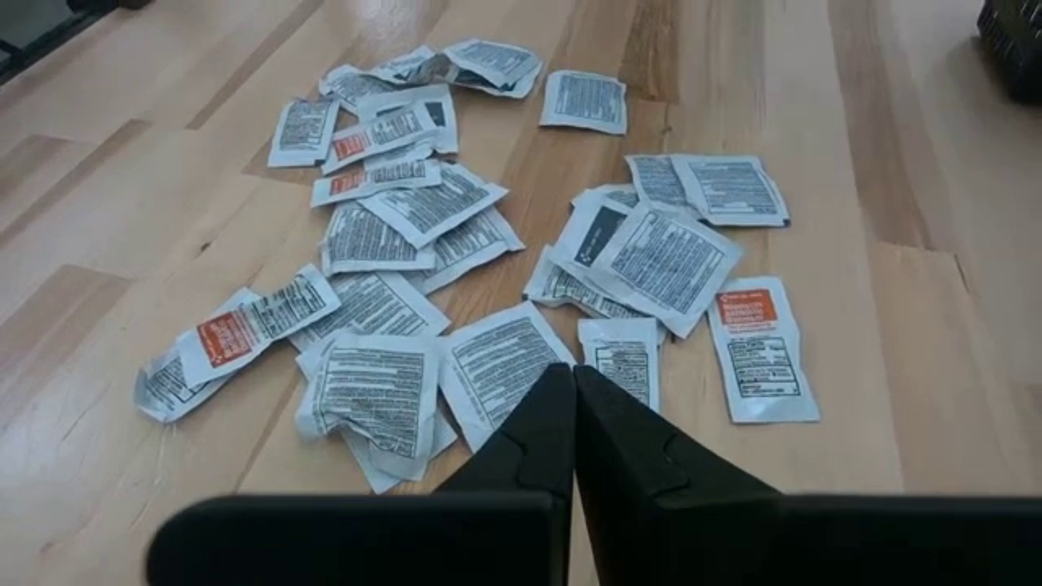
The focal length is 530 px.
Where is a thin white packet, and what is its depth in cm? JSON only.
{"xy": [583, 100], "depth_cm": 30.3}
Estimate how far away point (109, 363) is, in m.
0.205
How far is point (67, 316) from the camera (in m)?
0.218
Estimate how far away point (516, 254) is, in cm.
23.7
